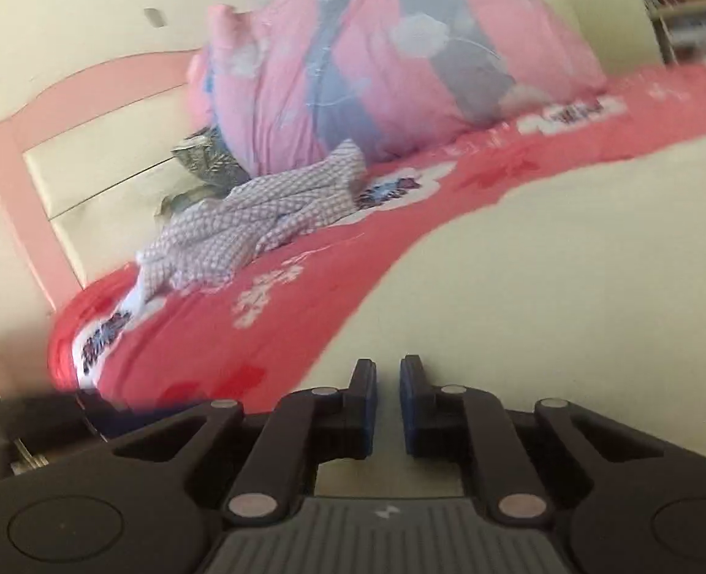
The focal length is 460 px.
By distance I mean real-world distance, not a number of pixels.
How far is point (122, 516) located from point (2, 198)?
1.226m

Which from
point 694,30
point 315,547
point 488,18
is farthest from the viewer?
point 694,30

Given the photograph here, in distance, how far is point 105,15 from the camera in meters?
1.076

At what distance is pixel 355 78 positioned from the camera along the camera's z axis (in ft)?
2.973

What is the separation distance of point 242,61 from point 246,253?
22.06 inches

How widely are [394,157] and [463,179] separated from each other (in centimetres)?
41.0

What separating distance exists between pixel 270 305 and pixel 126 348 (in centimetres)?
21.0

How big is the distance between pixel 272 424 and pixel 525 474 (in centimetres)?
4.6

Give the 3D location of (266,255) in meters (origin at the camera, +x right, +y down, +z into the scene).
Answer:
(-0.127, -0.046, 0.667)

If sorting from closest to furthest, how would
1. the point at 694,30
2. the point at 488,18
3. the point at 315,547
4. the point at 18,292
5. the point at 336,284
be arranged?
the point at 315,547 → the point at 336,284 → the point at 488,18 → the point at 18,292 → the point at 694,30

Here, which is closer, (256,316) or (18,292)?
(256,316)

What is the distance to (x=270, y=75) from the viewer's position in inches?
37.24

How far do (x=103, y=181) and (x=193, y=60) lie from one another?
418 millimetres

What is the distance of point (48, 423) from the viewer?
0.545ft

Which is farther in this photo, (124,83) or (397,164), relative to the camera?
(124,83)

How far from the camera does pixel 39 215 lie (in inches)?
37.67

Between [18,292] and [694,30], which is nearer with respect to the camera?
[18,292]

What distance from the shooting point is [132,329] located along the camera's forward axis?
579mm

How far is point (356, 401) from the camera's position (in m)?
0.097

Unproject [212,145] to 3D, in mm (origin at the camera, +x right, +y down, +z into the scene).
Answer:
(-336, -331, 1024)

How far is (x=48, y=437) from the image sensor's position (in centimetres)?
16.1

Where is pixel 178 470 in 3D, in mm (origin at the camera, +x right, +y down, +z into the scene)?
(-28, 29, 64)

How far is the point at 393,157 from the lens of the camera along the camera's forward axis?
3.354 ft
